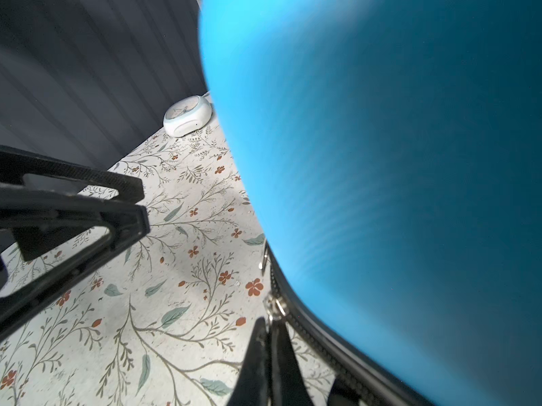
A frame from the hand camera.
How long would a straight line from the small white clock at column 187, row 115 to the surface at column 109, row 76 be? 21.4 centimetres.
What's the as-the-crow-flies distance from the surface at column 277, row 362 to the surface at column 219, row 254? 19.4 centimetres.
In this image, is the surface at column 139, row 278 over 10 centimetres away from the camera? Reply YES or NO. YES.
